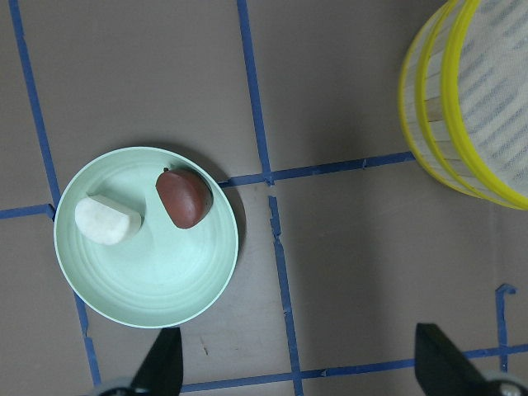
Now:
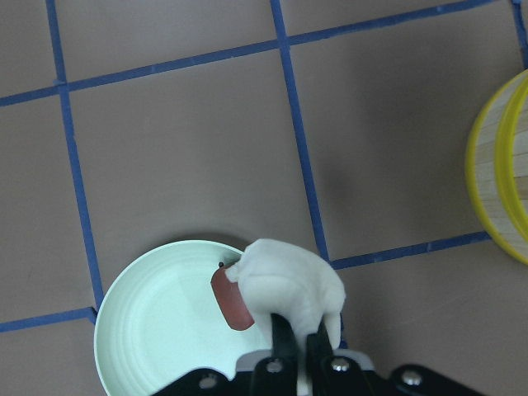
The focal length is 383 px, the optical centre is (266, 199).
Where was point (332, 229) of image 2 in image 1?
[274, 142]
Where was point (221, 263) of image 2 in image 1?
[166, 168]
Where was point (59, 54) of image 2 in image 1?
out of view
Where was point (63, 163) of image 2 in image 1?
[14, 64]
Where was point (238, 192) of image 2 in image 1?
[185, 102]
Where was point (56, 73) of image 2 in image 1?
out of view
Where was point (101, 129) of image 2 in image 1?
[50, 31]
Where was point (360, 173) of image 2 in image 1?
[304, 89]
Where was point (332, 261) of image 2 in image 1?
[272, 172]
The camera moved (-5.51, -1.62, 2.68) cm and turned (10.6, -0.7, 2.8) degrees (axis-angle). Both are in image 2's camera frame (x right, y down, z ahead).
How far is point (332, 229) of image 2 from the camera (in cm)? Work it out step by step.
Match in image 1: (274, 142)
Lens distortion: small
With the camera's turn undone = (274, 142) rotated by (-10.6, 0.7, -2.8) degrees = (278, 213)
Parallax in x = 278 − 332 = -54 px
Pixels from centre = 278 − 266 = 12 px
Depth = (focal length × move right − pixels from centre × move ahead) / parallax = (383 × (-5.51) − 12 × 2.68) / (-54) = (-2110.33 − 32.16) / (-54) = -2142.49 / (-54) = 39.7 cm
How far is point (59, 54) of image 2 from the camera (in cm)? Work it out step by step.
Match in image 1: out of view, so can't triangulate
Estimated depth ≈ 41.0 cm
